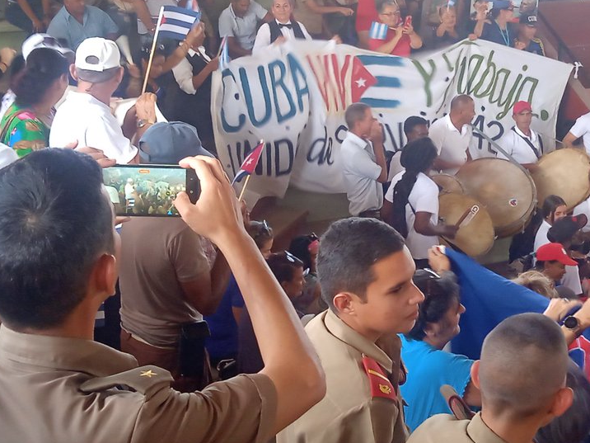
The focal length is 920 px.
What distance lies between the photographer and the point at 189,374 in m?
3.65

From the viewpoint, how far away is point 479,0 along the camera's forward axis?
9.69 meters

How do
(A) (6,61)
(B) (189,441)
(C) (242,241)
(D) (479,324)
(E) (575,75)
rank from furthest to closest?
1. (E) (575,75)
2. (A) (6,61)
3. (D) (479,324)
4. (C) (242,241)
5. (B) (189,441)

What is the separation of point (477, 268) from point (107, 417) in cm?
338

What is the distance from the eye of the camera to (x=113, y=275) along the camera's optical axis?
1554mm

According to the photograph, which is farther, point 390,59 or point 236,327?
point 390,59

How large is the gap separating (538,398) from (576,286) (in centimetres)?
513

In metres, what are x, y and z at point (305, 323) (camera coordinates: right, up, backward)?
(0.03, -0.32, -2.90)

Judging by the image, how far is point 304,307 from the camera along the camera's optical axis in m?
4.86

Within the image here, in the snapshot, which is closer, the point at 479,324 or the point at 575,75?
the point at 479,324

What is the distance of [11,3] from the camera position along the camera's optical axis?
303 inches

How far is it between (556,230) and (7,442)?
656cm

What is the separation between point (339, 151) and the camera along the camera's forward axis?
8172 millimetres

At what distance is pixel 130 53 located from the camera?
25.1 feet

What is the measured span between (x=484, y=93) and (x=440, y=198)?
5.34ft

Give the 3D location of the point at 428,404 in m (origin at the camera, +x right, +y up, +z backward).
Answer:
(0.44, -0.60, -2.99)

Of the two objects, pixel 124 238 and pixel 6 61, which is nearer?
pixel 124 238

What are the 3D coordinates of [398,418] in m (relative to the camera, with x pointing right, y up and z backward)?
(0.26, -0.49, -2.28)

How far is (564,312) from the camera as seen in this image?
364 cm

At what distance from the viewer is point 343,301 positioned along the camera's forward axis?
8.03 ft

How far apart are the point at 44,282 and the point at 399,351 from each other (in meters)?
1.49

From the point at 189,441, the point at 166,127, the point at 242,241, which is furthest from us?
the point at 166,127

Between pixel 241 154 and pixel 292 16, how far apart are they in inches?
58.1
